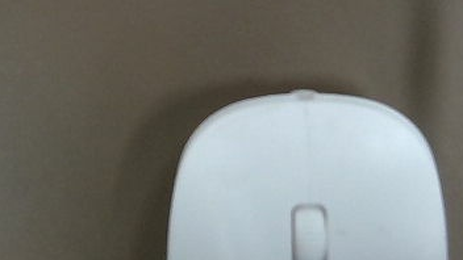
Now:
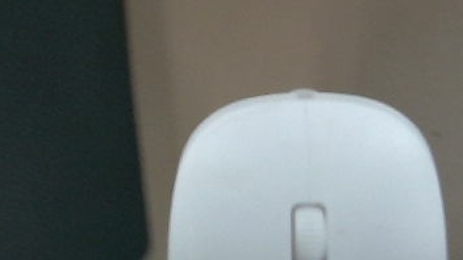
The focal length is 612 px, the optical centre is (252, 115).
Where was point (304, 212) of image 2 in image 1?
moved
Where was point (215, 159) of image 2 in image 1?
moved
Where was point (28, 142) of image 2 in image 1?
out of view
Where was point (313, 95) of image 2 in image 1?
moved
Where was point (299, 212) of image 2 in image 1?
moved
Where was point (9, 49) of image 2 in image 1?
out of view
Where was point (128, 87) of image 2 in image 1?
out of view
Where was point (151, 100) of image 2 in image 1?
out of view
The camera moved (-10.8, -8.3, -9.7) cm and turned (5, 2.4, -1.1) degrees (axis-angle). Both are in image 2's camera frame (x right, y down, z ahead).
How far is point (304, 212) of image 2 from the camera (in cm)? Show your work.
Match in image 1: it moved, so can't triangulate
Depth by eye ~ 12.1 cm
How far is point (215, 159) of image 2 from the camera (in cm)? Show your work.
Match in image 1: it moved, so can't triangulate
Depth by eye ~ 12.1 cm
